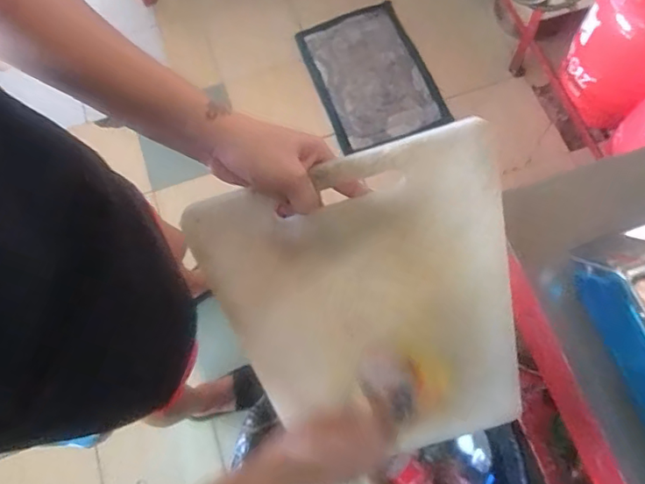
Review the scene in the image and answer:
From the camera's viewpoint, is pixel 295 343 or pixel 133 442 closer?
pixel 295 343

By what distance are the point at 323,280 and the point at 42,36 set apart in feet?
0.94

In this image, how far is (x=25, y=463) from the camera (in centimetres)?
123.2

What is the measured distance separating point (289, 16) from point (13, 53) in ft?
5.55

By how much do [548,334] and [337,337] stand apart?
25.2 cm

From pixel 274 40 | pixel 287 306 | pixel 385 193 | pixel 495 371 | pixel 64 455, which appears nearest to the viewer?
pixel 385 193

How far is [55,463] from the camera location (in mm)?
1251

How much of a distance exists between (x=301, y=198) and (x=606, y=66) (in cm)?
135.3

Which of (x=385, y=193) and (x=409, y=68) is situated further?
(x=409, y=68)

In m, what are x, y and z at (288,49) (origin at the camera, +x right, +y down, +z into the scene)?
(-0.121, -0.691, 1.941)

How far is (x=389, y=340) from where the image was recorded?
526 millimetres

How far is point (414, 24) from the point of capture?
6.401 ft

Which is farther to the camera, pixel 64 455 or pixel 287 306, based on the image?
pixel 64 455

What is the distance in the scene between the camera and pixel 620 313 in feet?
1.66

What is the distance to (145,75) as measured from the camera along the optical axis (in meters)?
0.40

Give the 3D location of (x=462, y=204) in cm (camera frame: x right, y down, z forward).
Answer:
(11.8, -3.1, 45.6)

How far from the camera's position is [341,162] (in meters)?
0.43

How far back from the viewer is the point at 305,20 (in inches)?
75.51

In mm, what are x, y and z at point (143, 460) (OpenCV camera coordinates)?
(-432, 527, 1301)

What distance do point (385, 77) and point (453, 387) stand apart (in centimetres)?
145.7

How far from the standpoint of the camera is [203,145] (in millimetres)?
407

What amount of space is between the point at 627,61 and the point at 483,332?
1.21 m

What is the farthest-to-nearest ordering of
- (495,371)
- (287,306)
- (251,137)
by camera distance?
(495,371) → (287,306) → (251,137)
